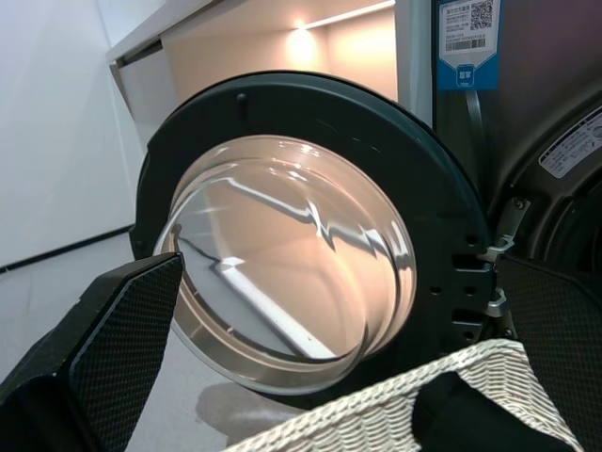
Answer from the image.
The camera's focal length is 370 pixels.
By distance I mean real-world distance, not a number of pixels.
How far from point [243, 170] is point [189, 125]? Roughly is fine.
~8 centimeters
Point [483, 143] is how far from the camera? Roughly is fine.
~33 centimeters
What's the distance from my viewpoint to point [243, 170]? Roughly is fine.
~34 centimeters
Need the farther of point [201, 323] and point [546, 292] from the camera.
point [201, 323]
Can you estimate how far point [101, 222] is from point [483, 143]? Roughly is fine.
~157 centimeters
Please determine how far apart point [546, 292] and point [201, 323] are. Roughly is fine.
~39 centimeters
